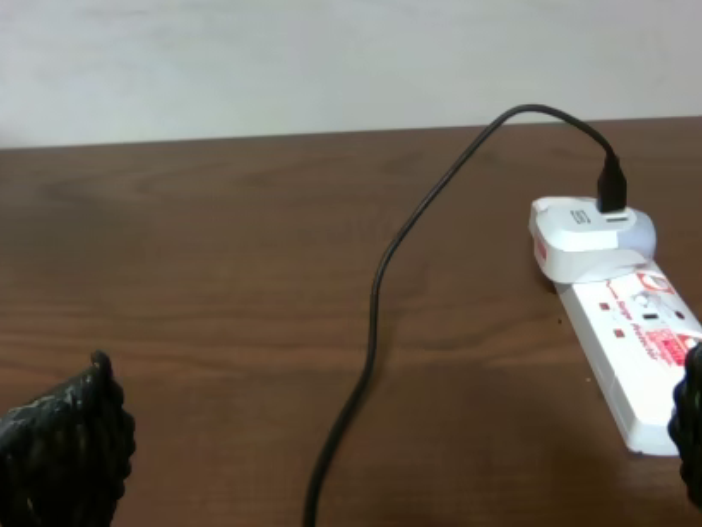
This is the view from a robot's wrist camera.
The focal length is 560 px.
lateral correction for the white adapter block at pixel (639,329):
Right
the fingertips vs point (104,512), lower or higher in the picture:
Higher
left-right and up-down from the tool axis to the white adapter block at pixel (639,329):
132 mm to the right / 108 mm down
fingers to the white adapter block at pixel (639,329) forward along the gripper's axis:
175 mm
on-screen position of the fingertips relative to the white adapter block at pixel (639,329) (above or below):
Below
